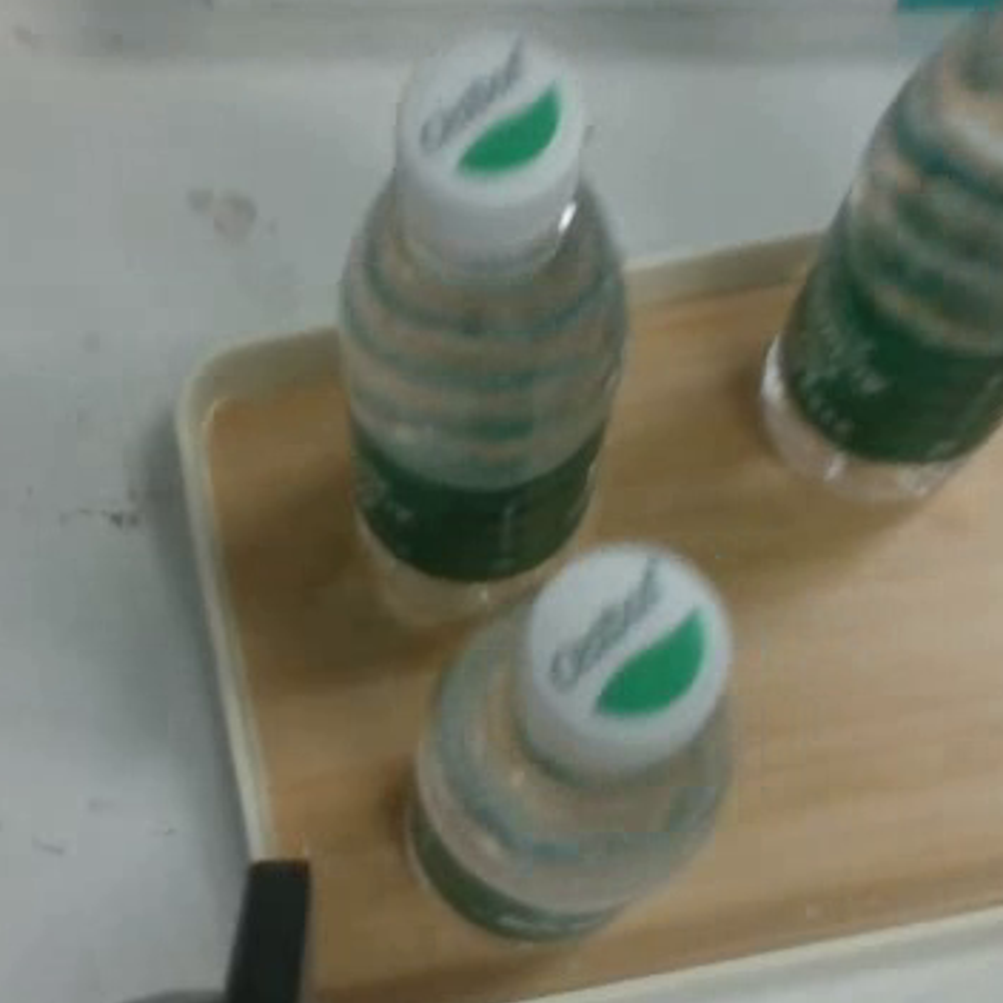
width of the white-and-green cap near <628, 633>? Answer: 1.4 inches.
